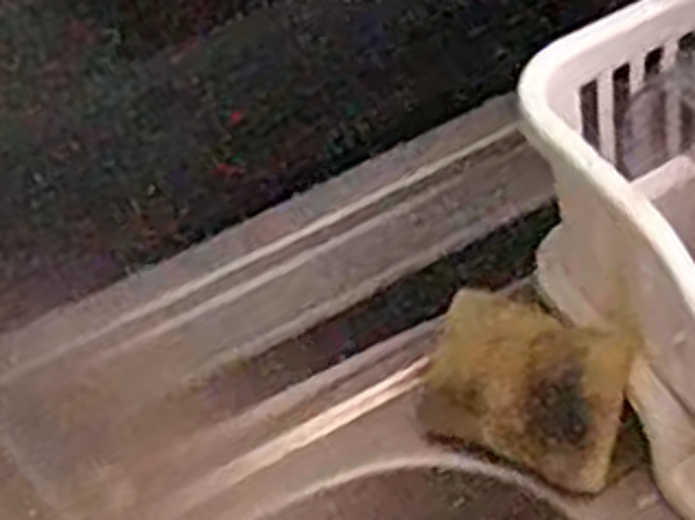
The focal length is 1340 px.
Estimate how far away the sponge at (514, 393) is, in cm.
70.3
